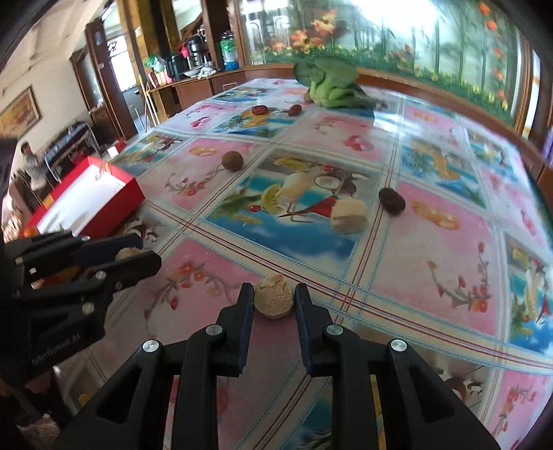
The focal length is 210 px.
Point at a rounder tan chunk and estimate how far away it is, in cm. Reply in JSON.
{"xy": [275, 301], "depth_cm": 11.0}
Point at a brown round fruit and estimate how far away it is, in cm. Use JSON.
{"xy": [232, 160], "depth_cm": 21.1}
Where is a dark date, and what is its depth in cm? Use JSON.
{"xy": [391, 200], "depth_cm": 15.3}
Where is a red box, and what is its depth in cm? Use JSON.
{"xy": [104, 207], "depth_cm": 15.8}
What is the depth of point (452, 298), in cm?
10.6
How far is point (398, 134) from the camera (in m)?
0.252
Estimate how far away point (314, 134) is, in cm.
25.9
